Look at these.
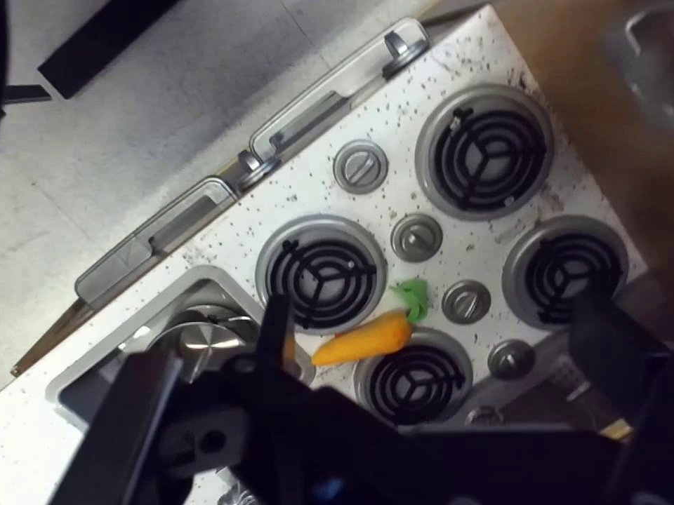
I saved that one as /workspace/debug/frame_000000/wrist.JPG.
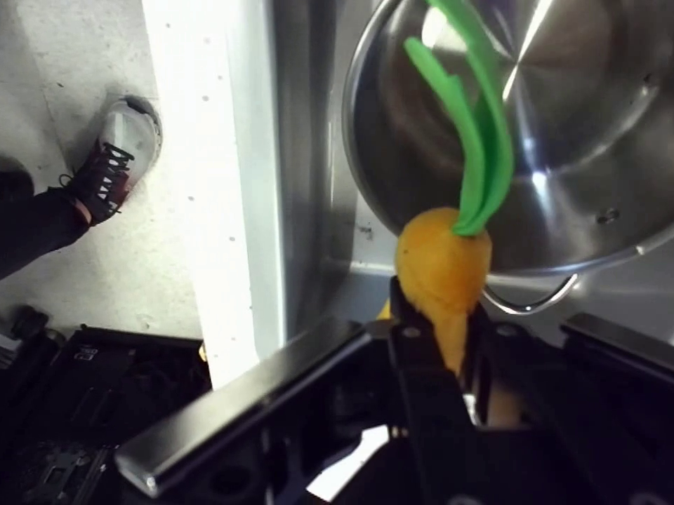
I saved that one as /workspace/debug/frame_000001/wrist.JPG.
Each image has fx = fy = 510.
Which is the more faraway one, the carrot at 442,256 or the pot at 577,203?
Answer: The pot.
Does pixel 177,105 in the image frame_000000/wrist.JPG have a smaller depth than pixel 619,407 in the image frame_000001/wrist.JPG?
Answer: Nope.
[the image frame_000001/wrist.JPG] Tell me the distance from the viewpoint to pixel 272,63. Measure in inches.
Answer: 6.4 inches.
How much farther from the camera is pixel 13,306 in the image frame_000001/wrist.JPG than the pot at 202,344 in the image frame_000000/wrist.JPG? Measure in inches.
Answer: 24.6 inches.
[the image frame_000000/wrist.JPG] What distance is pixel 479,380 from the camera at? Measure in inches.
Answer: 23.7 inches.
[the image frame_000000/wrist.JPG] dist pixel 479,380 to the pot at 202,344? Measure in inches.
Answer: 13.1 inches.
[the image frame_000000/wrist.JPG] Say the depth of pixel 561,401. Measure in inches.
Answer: 21.8 inches.
